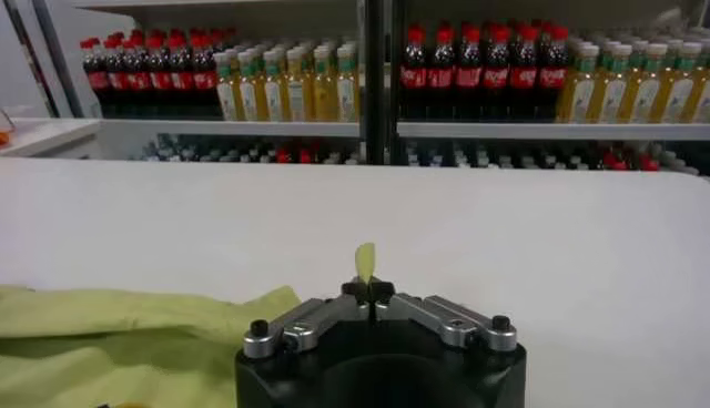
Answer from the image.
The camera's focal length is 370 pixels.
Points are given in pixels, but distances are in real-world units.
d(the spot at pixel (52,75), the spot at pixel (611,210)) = 2283 mm
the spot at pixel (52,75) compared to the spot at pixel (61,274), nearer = The spot at pixel (61,274)
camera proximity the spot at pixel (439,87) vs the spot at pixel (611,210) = The spot at pixel (611,210)
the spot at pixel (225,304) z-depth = 309 mm
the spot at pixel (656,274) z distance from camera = 339 mm
